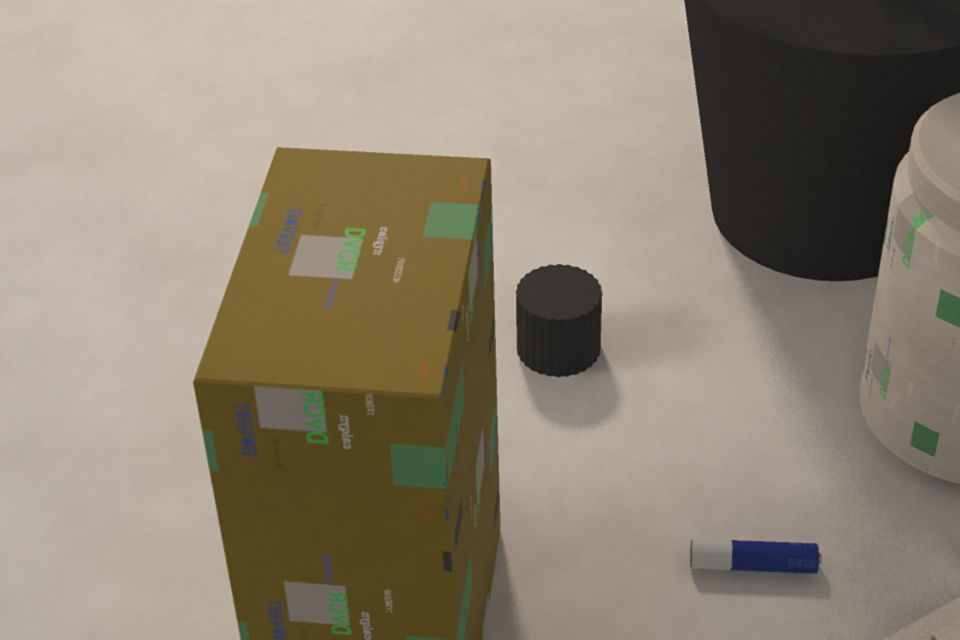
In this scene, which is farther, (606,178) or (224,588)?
(606,178)

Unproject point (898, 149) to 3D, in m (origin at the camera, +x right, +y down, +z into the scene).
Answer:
(0.160, -0.065, 0.668)

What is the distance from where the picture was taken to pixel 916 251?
0.586 metres

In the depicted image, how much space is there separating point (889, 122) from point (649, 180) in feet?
0.489

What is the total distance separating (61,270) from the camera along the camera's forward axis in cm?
74.4

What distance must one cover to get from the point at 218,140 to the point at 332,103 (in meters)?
0.059

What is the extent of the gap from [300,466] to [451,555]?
5.1cm

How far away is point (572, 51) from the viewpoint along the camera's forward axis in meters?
0.862

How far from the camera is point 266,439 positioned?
1.510 ft

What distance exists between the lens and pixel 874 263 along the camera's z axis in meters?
0.720

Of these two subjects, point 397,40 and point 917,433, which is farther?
point 397,40

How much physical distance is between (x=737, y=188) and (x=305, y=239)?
27.3 centimetres

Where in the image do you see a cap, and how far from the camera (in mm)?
(558,320), 667 mm

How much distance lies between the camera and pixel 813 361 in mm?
690

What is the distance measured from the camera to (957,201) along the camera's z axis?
1.851 feet

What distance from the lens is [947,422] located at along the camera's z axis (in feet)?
2.018

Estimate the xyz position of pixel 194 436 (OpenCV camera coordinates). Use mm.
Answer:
(-109, 45, 667)

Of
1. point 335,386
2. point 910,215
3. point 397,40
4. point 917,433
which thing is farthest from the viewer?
point 397,40
